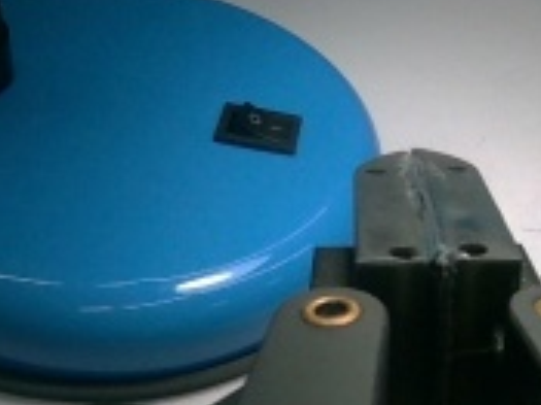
small black rocker switch position in the image	<261, 125>
